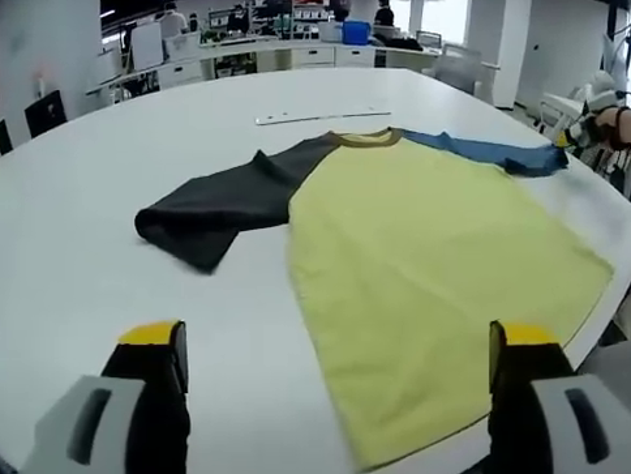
Q: Which one is farther, camera-wise: the blue sleeve at (490, 148) or the black sleeve at (211, 209)?
A: The blue sleeve
Q: Need to know if the spot at pixel (249, 171) is further from the camera than the spot at pixel (456, 409). (Y/N)
A: Y
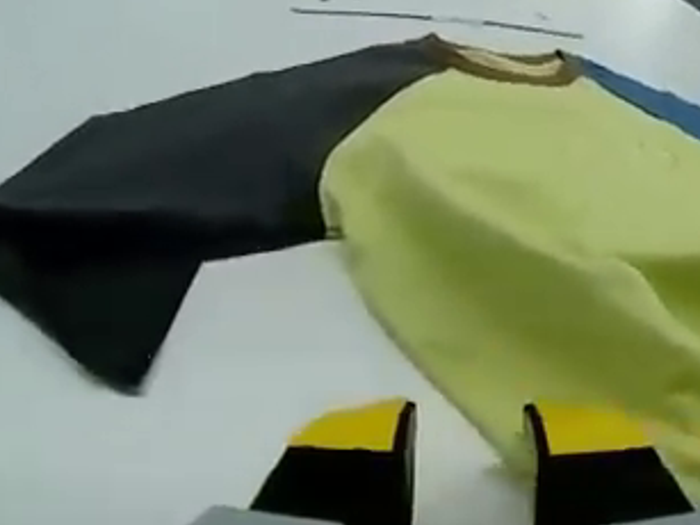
Q: Which one is farther, camera-wise: the spot at pixel (281, 389) or the tan collar at (507, 65)?
A: The tan collar at (507, 65)
Q: Need to know if the rumpled yellow garment at (603, 270) is further from the camera than the spot at pixel (614, 510). (Y/N)
A: Y
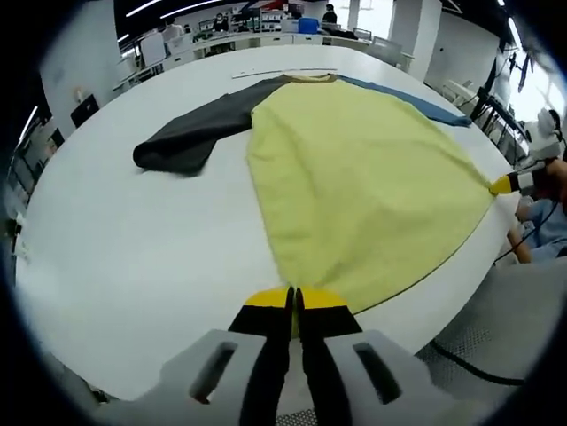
Q: Which one is farther, camera-wise: the blue sleeve at (416, 102) or the spot at pixel (358, 298)?
A: The blue sleeve at (416, 102)
Q: Need to know if the spot at pixel (371, 201) is further from the camera than the dark grey sleeve at (190, 138). (Y/N)
A: N
